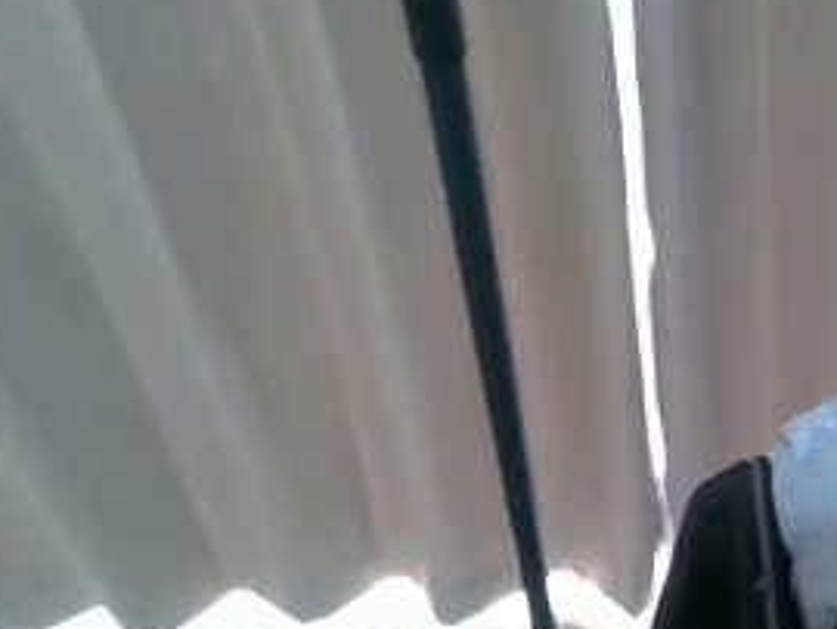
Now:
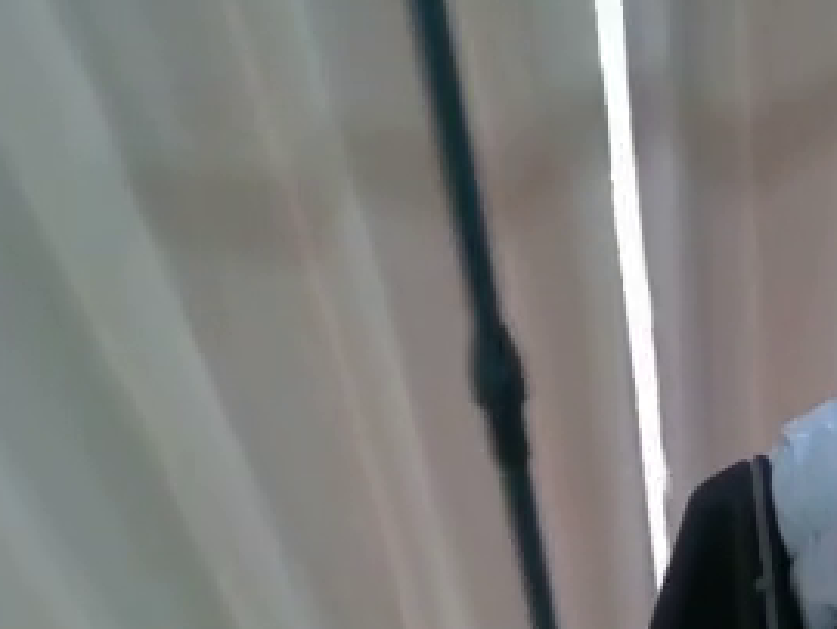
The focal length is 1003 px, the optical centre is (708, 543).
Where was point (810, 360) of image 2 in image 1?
[833, 104]
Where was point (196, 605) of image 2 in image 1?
[115, 408]
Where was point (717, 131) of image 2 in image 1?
out of view
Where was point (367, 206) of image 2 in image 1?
out of view
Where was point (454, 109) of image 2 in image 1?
out of view
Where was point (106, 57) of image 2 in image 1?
out of view
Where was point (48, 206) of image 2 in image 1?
out of view
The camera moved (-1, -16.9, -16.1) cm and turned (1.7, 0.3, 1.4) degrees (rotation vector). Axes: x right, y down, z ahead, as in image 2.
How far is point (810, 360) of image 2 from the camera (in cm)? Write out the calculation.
Match in image 1: (833, 104)
Lens distortion: small
Without the rotation = (833, 104) rotated by (-1.7, -0.3, -1.4) degrees = (816, 136)
Shift in y = 136 - 360 = -224 px
Pixels from centre = 136 - 543 = -407 px
Depth = (focal length * move down - pixels from centre * move ahead) / shift = (1003 * (-16.9) - (-407) * (-16.1)) / (-224) = (-16950.7 - 6552.7) / (-224) = -23503.4 / (-224) = 104.9 cm
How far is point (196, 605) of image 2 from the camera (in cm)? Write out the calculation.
Match in image 1: (115, 408)
Lens distortion: small
Without the rotation = (115, 408) rotated by (-1.7, -0.3, -1.4) degrees = (107, 452)
Shift in y = 452 - 605 = -153 px
Pixels from centre = 452 - 543 = -91 px
Depth = (focal length * move down - pixels from centre * move ahead) / shift = (1003 * (-16.9) - (-91) * (-16.1)) / (-153) = (-16950.7 - 1465.1) / (-153) = -18415.8 / (-153) = 120.4 cm
